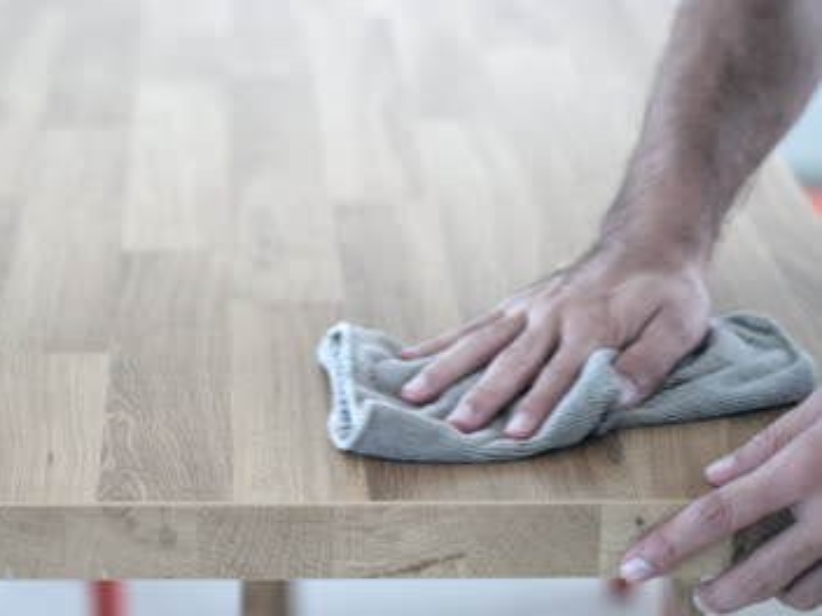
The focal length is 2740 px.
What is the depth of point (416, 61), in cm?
203.8
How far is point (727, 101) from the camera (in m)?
1.73
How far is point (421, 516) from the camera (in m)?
1.45
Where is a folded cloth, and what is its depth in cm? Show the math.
Pixel: (580, 416)
Opposite edges: (332, 411), (813, 374)
Size in the image = √((813 - 332)² + (411 - 374)²) = 482 px
Physical size ≈ 27.0 cm
Distance = focal length × physical size / size in the image = 2740 × 27.0 / 482 = 153.5 cm
